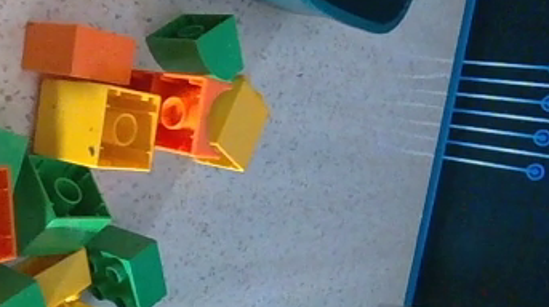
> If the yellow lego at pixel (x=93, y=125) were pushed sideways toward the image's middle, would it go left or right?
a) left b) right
b
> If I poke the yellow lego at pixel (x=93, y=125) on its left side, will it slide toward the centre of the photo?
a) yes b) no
a
